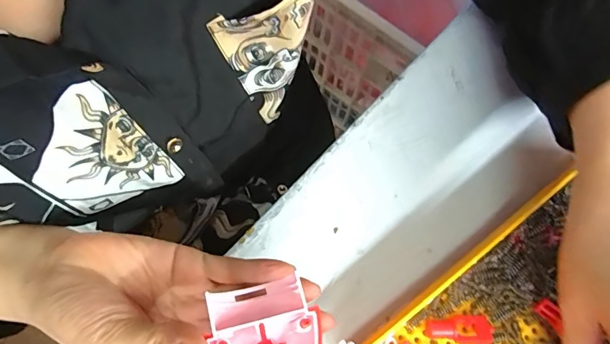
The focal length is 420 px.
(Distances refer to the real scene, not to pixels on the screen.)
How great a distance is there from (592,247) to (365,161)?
146 millimetres

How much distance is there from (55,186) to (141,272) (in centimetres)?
6.9

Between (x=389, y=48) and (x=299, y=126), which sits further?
(x=389, y=48)

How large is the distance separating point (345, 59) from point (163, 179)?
69.3 centimetres

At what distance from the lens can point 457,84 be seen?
32.8cm

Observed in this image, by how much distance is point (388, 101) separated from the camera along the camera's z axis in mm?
318

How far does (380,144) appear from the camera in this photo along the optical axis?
306 millimetres

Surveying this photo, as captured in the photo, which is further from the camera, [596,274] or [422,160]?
[422,160]

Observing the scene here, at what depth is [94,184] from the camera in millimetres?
252

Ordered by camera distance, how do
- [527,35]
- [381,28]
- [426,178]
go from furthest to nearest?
[381,28]
[426,178]
[527,35]

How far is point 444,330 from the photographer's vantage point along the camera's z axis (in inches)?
9.53

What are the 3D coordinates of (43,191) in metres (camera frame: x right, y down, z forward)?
(-0.145, 0.011, 0.234)

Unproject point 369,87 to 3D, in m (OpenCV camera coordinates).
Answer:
(0.148, -0.188, 0.971)

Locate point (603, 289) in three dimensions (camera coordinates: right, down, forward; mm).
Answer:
(137, 54, 187)

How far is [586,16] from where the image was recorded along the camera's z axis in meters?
0.22

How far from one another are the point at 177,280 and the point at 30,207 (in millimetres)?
95

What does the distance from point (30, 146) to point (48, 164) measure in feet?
0.05

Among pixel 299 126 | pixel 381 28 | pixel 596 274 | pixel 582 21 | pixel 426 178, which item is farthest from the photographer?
pixel 381 28

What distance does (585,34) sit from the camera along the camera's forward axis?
0.22m

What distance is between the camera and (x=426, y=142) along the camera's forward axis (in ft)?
1.02

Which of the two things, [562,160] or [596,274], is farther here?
[562,160]

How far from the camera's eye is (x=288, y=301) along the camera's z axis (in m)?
0.20

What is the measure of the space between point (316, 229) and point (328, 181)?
0.115ft
